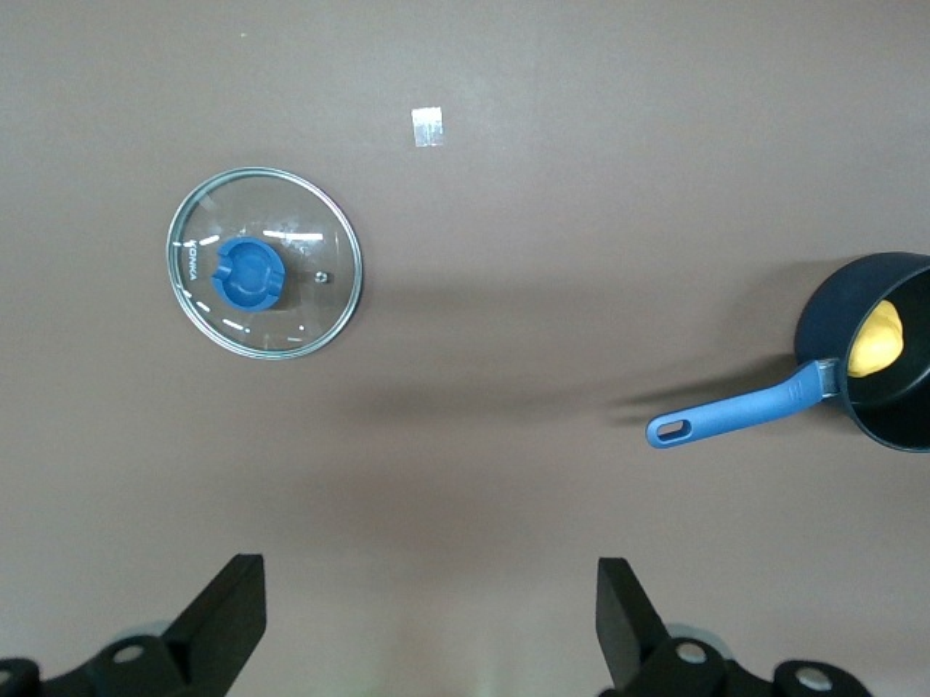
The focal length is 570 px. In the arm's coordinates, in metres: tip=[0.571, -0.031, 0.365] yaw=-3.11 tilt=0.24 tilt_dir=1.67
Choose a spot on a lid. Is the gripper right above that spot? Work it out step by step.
Lid: at (265, 262)
Spot straight below the gripper: (450, 294)
Offset right in the picture ~ -0.147 m
Offset up in the picture ~ 0.042 m
Picture right, in the arm's axes = (cos(yaw), sin(yaw)) = (cos(-3.11), sin(-3.11)) = (-1.000, -0.032)
Picture up, in the arm's axes = (-sin(yaw), cos(yaw)) = (0.032, -1.000)
Move = offset right * picture right + offset up * picture up = -0.147 * (-1.000, -0.032) + 0.042 * (0.032, -1.000) = (0.148, -0.037) m
Target = tip + move = (0.571, -0.031) + (0.148, -0.037) = (0.719, -0.068) m
Length of the move = sqrt(0.148**2 + (-0.037)**2) = 0.153 m
Lined up (within 0.02 m)? 0.153 >= 0.02, so no
